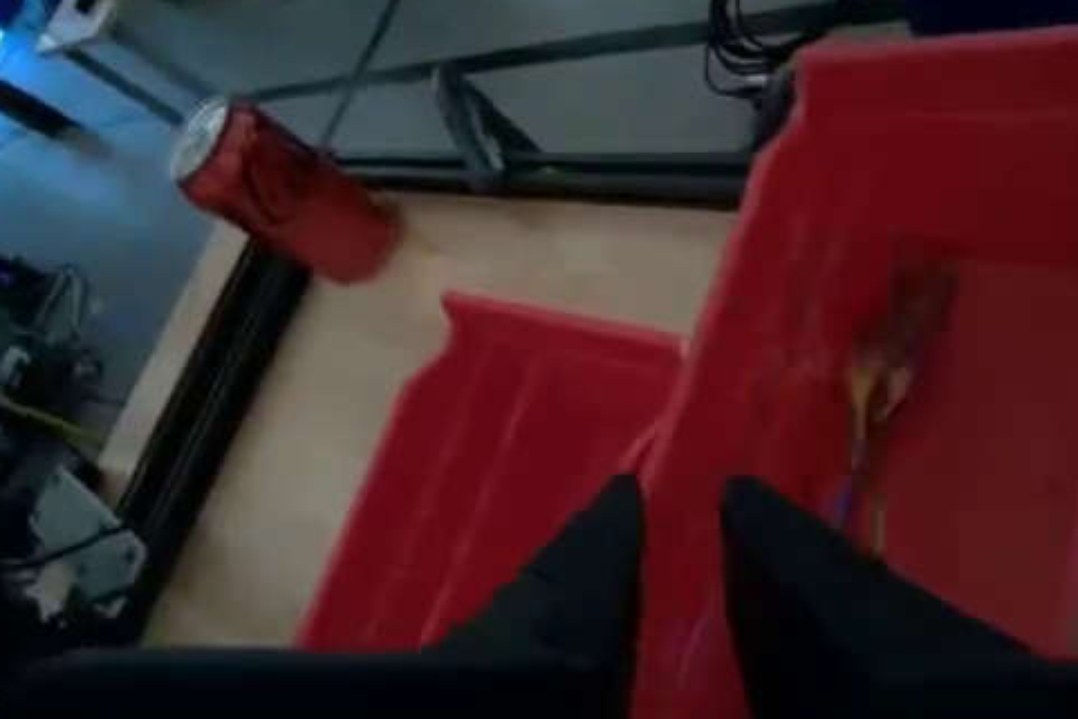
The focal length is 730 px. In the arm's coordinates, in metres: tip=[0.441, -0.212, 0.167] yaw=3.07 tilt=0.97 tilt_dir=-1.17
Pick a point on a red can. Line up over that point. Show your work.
Red can: pixel (287, 187)
Where the gripper would land: (915, 624)
Error right in the picture ≈ -0.271 m
Error up in the picture ≈ 0.247 m
Picture right, in the arm's axes = (cos(yaw), sin(yaw)) = (cos(3.07), sin(3.07)) = (-0.997, 0.072)
Picture up, in the arm's axes = (-sin(yaw), cos(yaw)) = (-0.072, -0.997)
Move = error right × picture right + error up × picture up = -0.271 × (-0.997, 0.072) + 0.247 × (-0.072, -0.997) = (0.252, -0.266) m
Goal = tip + move = (0.441, -0.212) + (0.252, -0.266) = (0.693, -0.478) m
Distance to move = √(0.252² + (-0.266)²) = 0.366 m
Lined up already (within 0.02 m)? 0.366 ≥ 0.02, so no
